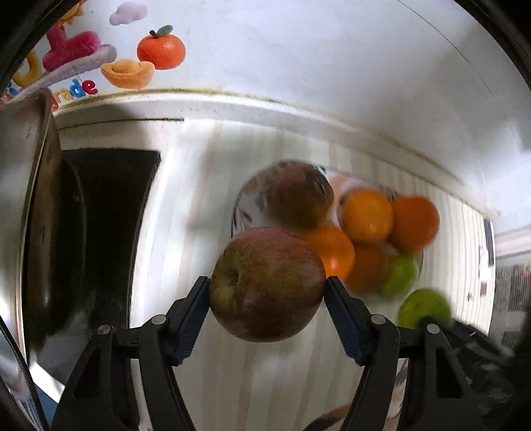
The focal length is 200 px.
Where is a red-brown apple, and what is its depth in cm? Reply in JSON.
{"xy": [265, 285], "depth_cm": 7.7}
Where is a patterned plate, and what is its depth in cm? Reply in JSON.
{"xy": [246, 202], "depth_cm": 21.1}
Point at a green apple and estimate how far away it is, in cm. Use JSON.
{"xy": [398, 274], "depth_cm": 19.5}
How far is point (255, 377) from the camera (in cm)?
19.2
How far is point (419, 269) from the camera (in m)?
0.230
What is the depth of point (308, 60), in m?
0.156
